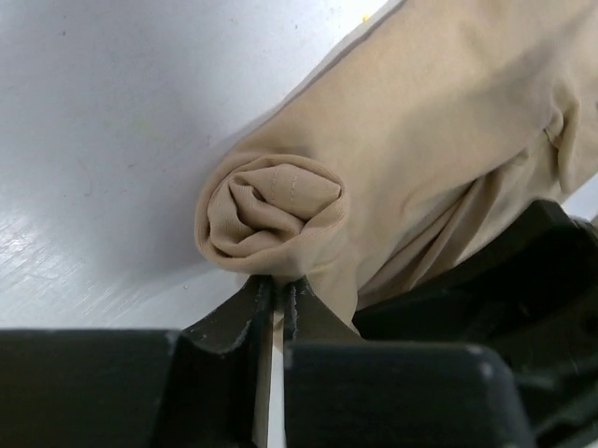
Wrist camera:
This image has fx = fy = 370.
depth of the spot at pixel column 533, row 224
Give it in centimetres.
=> Looks like 15.9 centimetres.
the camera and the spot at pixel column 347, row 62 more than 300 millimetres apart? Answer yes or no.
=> no
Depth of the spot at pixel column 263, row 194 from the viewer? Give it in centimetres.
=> Looks like 13.3 centimetres.
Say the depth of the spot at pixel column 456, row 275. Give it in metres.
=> 0.179 metres, roughly.
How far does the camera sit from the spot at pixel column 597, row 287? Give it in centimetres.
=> About 13.6 centimetres from the camera.
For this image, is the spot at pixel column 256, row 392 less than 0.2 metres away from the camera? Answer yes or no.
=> yes
